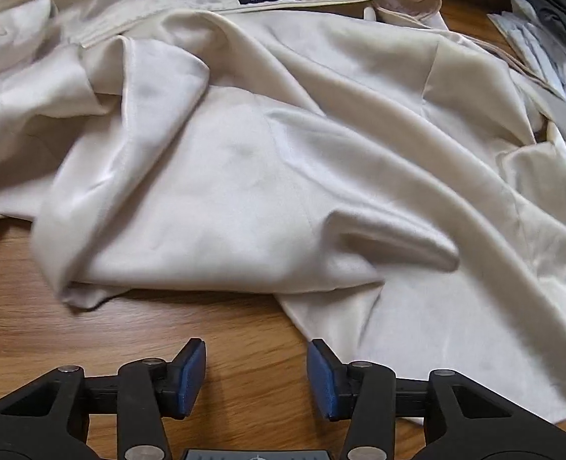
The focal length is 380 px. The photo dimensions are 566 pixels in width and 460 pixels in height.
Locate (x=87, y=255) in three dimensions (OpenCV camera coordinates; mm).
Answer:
(-93, 11, 165)

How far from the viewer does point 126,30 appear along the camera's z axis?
0.712 feet

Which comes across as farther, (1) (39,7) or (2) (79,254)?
(1) (39,7)

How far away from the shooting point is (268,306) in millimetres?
196

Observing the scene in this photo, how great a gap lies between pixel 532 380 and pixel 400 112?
20.0 centimetres

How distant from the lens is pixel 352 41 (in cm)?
26.0

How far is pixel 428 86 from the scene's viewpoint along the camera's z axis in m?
0.271

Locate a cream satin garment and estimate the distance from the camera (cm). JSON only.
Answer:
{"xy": [262, 145], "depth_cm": 20.0}

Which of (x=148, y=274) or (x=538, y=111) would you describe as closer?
(x=148, y=274)

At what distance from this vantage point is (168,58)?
0.652 ft

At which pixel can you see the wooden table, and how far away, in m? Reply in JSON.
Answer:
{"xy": [141, 333], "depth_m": 0.170}

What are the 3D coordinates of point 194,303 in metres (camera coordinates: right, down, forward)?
(-0.044, 0.037, 0.186)

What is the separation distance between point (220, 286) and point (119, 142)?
89 mm

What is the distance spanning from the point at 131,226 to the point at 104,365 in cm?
6.9

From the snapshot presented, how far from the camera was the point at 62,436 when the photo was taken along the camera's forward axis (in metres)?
0.057

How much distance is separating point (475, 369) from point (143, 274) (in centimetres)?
19.2

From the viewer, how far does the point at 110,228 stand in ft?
0.567

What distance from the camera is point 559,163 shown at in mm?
262

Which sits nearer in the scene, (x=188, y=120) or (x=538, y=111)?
(x=188, y=120)
